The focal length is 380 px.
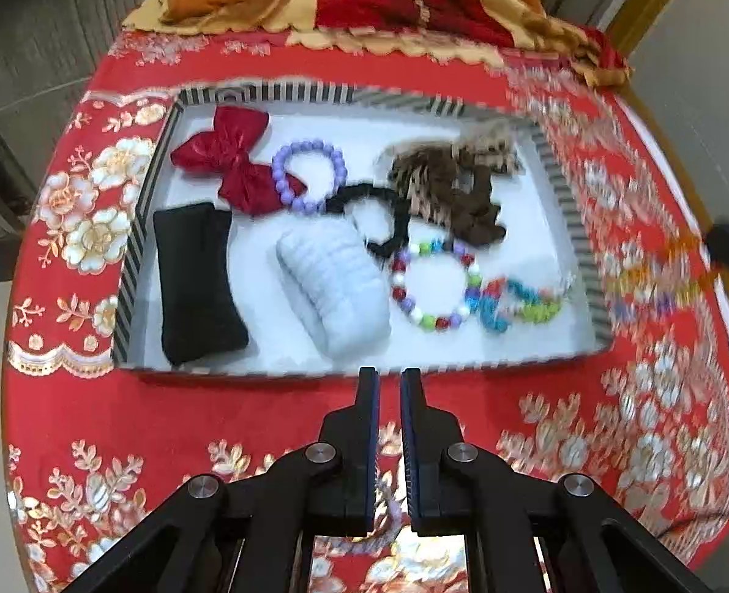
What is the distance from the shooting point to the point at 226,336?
199 mm

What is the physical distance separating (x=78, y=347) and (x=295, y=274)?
0.543 feet

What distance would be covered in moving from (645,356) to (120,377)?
1.385 feet

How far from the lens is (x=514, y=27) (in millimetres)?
408

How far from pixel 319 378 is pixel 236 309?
0.066 metres

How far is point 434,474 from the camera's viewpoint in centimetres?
7.7

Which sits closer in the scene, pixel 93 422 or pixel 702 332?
pixel 93 422

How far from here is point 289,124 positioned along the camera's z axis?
0.296 metres

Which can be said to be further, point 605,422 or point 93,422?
point 605,422

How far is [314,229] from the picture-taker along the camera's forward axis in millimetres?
217

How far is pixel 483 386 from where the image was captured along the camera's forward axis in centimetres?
24.2

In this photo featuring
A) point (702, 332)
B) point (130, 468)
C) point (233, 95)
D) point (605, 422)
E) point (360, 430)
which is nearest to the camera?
point (360, 430)

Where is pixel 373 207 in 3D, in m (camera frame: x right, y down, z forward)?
(0.007, -0.066, 0.277)

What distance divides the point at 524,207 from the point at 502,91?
181mm

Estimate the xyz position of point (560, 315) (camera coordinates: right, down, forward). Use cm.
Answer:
(15.5, 1.5, 27.0)

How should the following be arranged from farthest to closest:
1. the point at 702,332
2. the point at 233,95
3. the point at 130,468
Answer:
the point at 702,332 → the point at 233,95 → the point at 130,468

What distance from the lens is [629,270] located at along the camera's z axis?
0.309 meters

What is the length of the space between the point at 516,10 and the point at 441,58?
171mm

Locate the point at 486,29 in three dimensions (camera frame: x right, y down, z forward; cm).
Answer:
(16.4, -36.9, 40.6)

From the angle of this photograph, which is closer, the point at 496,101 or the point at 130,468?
the point at 130,468

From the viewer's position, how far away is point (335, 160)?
11.09 inches

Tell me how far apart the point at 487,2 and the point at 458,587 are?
2.110 feet

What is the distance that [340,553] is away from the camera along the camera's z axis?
189mm
